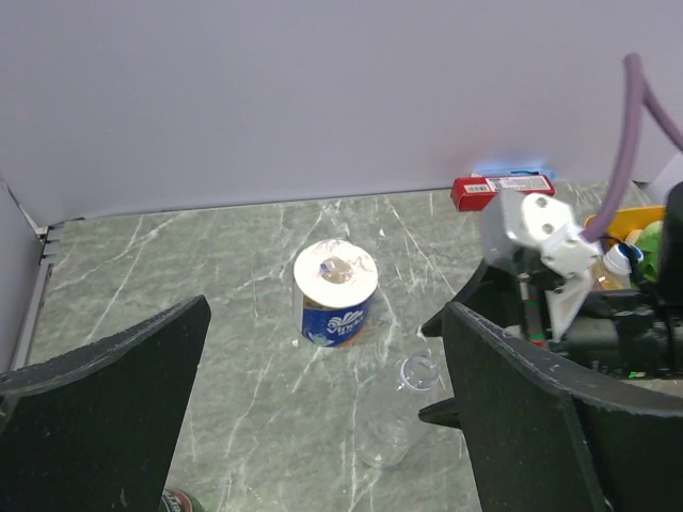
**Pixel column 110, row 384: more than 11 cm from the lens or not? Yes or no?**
no

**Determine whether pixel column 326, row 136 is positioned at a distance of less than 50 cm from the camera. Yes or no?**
no

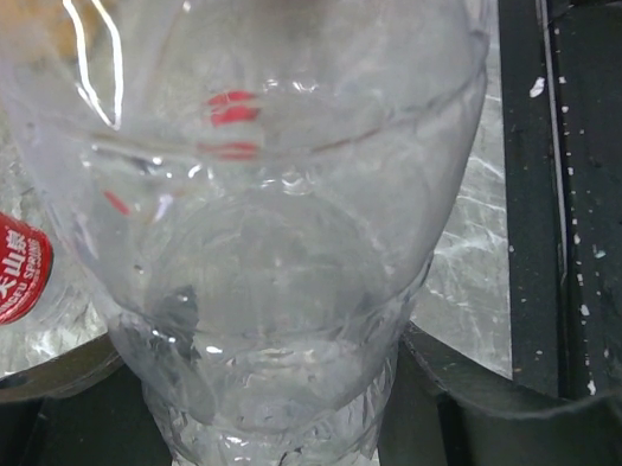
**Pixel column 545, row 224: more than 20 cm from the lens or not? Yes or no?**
yes

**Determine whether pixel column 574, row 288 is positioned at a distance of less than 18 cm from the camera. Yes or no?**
no

